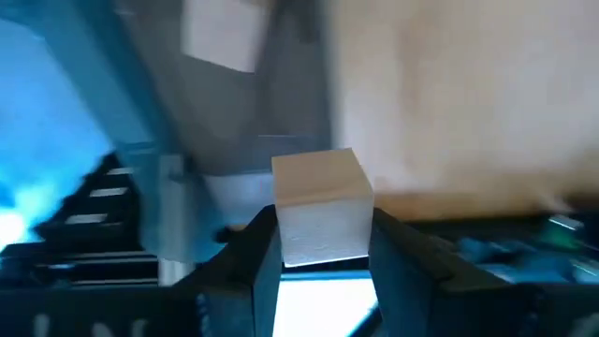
- gripper tip distance to the pale tan block at (319, 208): 0.019 metres
